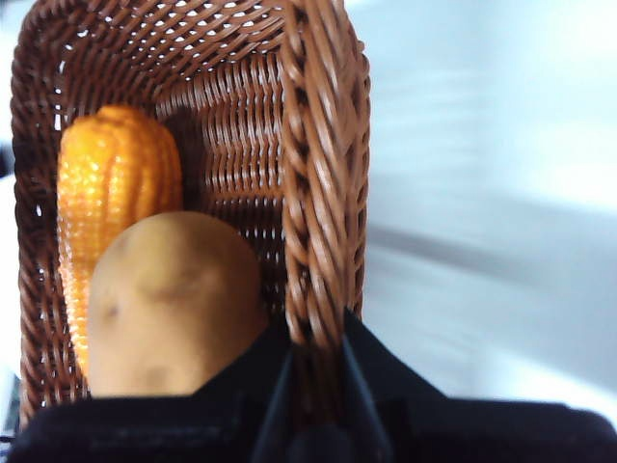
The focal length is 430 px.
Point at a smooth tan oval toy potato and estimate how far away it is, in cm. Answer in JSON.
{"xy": [173, 305], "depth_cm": 14.0}
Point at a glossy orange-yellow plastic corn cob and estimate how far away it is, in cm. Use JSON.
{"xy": [110, 193], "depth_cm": 18.7}
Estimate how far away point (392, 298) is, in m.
0.239
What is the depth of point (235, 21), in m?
0.190
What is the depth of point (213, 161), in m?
0.215
